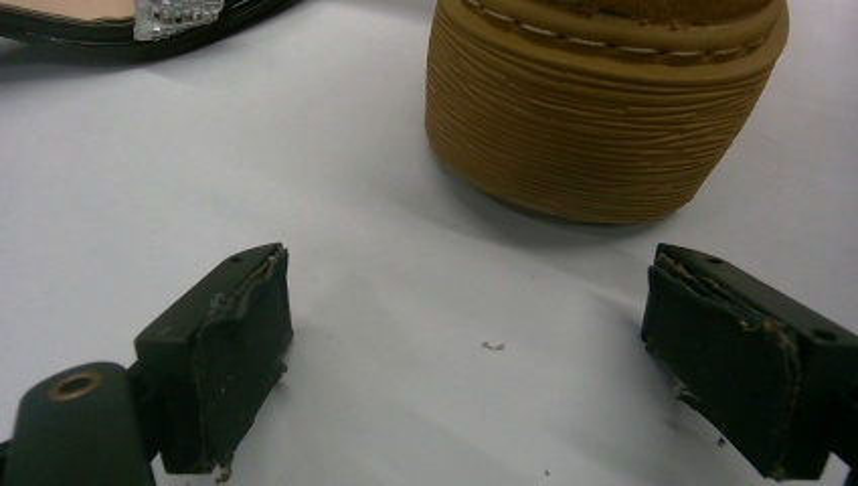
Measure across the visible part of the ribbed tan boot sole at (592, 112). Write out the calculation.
Physical size: about 7.6 cm
Endpoints: (425, 112), (749, 112)
Apparent size = 749 - 425 = 324 px
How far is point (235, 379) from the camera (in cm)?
6.8
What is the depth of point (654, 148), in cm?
9.4
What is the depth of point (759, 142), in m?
0.141
